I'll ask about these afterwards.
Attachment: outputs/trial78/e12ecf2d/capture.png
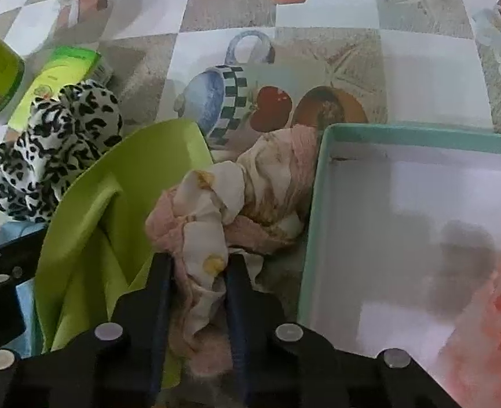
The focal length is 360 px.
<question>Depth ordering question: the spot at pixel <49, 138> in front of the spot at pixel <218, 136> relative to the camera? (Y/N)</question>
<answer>Y.</answer>
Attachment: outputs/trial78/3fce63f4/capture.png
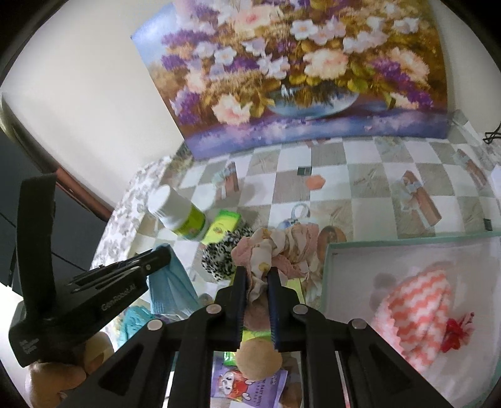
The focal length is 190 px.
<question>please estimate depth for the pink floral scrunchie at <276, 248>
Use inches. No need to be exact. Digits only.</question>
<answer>5</answer>
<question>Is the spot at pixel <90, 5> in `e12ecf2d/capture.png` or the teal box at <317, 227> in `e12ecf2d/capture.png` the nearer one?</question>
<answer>teal box at <317, 227> in `e12ecf2d/capture.png`</answer>
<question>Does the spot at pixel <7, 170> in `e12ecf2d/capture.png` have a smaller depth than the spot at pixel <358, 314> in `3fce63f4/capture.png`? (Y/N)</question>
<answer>Y.</answer>
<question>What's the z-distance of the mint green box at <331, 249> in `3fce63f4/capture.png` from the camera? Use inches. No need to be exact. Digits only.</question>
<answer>8</answer>
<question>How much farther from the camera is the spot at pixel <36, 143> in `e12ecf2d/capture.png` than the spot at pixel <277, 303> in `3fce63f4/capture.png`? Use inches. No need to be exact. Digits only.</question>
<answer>2</answer>
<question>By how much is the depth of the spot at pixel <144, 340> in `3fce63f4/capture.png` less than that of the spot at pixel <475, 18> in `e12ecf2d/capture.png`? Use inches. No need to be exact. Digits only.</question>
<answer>4</answer>
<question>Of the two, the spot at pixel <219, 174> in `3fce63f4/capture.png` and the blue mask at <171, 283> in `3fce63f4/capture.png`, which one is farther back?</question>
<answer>spot at pixel <219, 174> in `3fce63f4/capture.png`</answer>
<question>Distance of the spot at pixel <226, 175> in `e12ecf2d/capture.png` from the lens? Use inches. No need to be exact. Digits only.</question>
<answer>5</answer>
